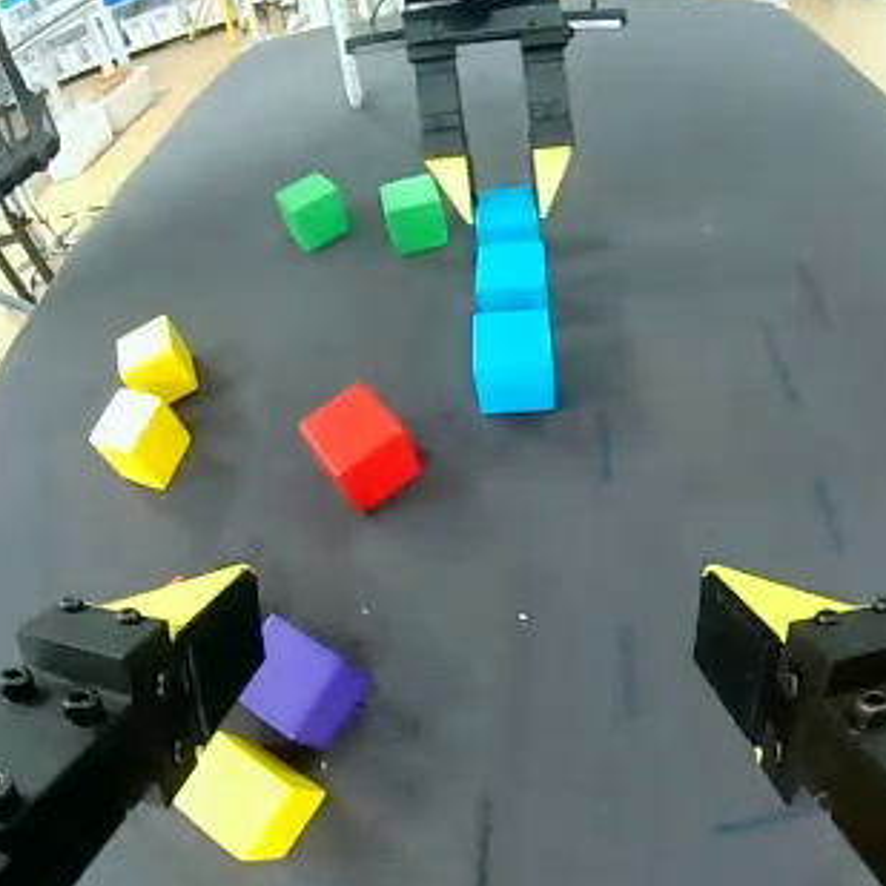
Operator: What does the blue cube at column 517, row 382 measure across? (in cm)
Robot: The estimated width of the blue cube at column 517, row 382 is 2.9 cm.
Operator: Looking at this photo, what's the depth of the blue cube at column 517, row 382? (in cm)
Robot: The depth of the blue cube at column 517, row 382 is 23.3 cm.
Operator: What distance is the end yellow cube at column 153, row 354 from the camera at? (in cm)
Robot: The image puts the end yellow cube at column 153, row 354 at a depth of 25.1 cm.
